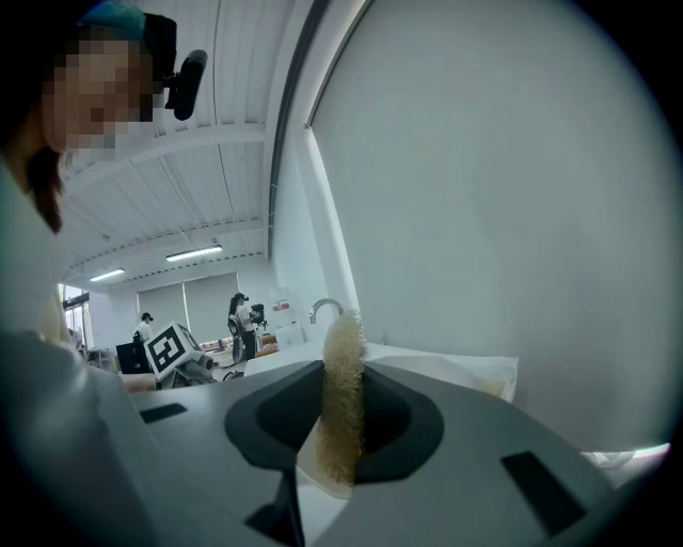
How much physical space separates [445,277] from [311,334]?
1334 millimetres

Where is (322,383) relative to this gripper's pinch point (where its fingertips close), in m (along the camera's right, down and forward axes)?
(-0.002, 0.014, -0.012)

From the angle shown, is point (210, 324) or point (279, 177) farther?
point (210, 324)

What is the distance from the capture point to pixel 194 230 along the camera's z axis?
2418 mm

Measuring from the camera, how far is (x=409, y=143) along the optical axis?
444 millimetres

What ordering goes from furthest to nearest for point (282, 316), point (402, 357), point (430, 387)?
point (282, 316)
point (402, 357)
point (430, 387)

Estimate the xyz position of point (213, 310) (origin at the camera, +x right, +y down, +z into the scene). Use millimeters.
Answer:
(-3110, 775, 3492)

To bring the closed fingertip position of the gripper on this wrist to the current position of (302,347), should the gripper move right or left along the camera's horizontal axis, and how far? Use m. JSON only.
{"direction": "left", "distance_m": 0.210}

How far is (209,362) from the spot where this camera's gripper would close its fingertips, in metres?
0.25

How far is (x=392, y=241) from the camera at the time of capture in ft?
2.07

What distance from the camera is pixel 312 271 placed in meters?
1.10

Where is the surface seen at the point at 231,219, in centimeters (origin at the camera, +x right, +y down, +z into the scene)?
(-196.9, -111.9, 260.1)

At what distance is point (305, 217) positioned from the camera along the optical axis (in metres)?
1.04

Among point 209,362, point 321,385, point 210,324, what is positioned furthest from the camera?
point 210,324

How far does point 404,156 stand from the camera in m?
0.48

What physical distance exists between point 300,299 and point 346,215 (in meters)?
1.02

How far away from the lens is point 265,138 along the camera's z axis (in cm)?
123.3

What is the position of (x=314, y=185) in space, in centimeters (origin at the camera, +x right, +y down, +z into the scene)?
(-15.8, -65.5, 102.7)

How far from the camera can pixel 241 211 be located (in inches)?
97.98

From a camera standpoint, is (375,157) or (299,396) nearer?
(299,396)

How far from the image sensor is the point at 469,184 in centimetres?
32.3

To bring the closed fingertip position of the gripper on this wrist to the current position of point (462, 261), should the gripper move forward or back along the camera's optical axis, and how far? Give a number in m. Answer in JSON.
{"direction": "forward", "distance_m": 0.284}

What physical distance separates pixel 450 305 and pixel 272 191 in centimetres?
249.8

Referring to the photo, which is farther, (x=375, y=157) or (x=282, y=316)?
(x=282, y=316)

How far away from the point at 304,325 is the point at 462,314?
61.13 inches

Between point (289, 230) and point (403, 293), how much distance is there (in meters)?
1.32

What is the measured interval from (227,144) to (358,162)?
1.70 metres
